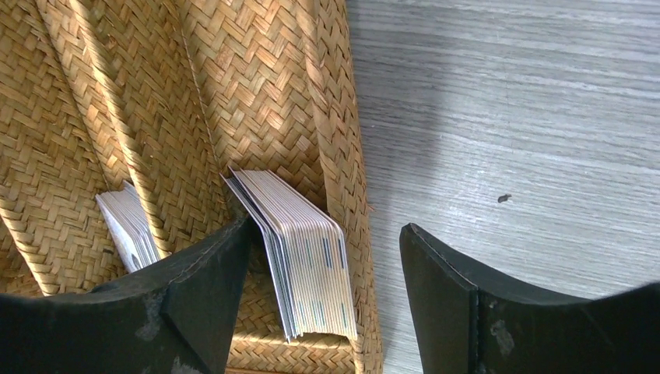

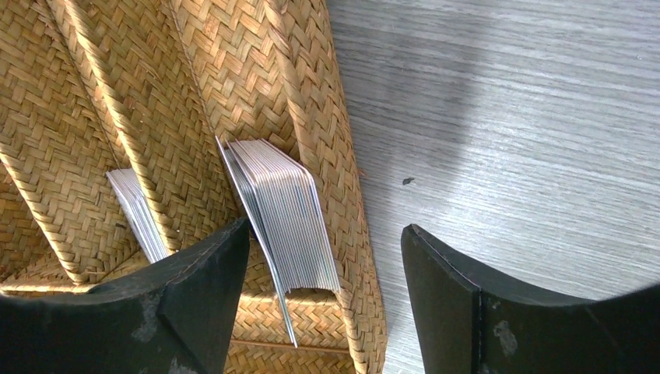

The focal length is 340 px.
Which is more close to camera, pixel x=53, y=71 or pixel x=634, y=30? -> pixel x=634, y=30
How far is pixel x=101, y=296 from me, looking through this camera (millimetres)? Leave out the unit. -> 62
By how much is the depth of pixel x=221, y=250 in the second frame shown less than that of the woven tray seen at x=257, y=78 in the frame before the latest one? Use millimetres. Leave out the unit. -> 61
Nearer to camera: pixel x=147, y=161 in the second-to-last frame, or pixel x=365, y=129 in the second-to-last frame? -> pixel x=147, y=161 in the second-to-last frame
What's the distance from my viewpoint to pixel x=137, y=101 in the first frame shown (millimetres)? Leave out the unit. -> 141
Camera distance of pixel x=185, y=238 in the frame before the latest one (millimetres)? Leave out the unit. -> 161
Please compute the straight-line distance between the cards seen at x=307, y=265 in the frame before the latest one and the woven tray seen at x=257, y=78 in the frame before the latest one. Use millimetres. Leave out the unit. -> 97
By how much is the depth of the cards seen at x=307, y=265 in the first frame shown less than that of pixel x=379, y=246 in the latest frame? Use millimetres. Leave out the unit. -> 74
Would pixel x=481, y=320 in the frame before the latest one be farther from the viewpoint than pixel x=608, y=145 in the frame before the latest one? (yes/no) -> No
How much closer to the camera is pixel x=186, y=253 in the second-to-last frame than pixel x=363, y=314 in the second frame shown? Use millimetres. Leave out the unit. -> 73
